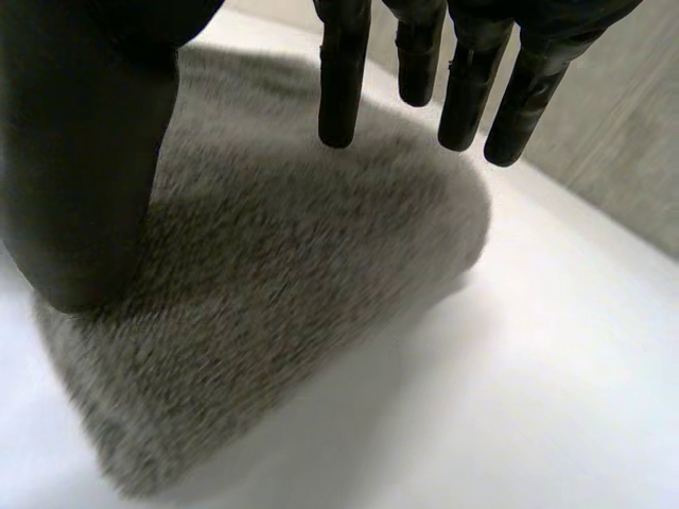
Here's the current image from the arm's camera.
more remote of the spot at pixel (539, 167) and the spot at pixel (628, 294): spot at pixel (539, 167)
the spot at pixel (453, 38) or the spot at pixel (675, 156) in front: spot at pixel (675, 156)
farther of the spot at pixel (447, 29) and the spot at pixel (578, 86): spot at pixel (447, 29)
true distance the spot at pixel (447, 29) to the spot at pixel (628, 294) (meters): 0.523
